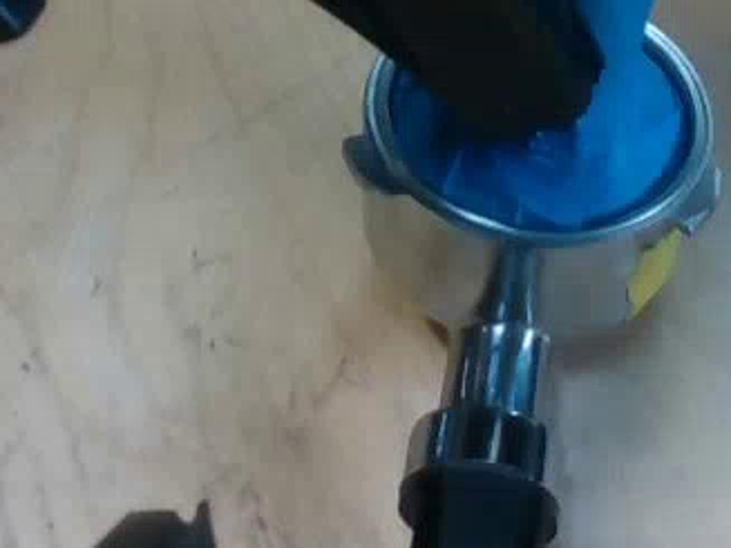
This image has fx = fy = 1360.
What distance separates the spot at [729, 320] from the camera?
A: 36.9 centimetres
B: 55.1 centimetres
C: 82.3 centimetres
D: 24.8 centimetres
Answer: D
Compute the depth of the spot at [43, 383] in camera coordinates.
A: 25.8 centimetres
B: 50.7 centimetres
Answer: A
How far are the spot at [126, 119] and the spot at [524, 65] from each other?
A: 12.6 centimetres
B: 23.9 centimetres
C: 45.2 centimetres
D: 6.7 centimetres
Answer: A
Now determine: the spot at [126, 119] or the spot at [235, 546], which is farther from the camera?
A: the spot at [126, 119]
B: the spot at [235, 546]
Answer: A
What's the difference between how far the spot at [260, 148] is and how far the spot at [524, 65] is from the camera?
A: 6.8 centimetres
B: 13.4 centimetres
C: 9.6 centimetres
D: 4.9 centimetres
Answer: C
